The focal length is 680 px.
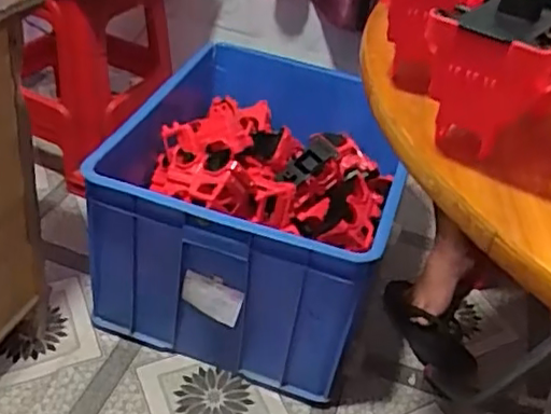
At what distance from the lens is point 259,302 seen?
1.091 meters

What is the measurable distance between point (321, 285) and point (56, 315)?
0.519 m

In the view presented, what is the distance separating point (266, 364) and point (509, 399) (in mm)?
420

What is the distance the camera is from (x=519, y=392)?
1181mm

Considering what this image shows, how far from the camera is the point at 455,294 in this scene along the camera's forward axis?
1.433 m

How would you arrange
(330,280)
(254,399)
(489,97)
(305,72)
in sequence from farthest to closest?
(305,72), (254,399), (330,280), (489,97)

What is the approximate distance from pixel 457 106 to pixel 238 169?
686mm

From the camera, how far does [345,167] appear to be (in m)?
1.378

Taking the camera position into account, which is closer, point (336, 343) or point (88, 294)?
point (336, 343)

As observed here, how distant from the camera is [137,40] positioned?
1.689 metres

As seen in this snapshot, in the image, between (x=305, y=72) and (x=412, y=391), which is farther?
(x=305, y=72)

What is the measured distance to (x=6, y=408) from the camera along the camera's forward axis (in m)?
1.083

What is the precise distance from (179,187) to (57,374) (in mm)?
377

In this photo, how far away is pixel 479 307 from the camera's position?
57.04 inches

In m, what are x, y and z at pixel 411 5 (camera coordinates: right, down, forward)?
(0.103, -0.151, 0.519)

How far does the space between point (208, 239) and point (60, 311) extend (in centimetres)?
39.9

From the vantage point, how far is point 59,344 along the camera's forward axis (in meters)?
1.193

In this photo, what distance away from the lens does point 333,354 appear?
1113 mm

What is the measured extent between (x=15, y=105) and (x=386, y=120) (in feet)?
2.181

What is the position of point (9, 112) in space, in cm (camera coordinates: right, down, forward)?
(-38.1, -13.5, 96.3)

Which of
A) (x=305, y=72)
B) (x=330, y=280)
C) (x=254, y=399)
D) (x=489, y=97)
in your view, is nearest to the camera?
(x=489, y=97)

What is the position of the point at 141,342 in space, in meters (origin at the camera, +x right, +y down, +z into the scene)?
(-0.243, 0.244, 1.223)
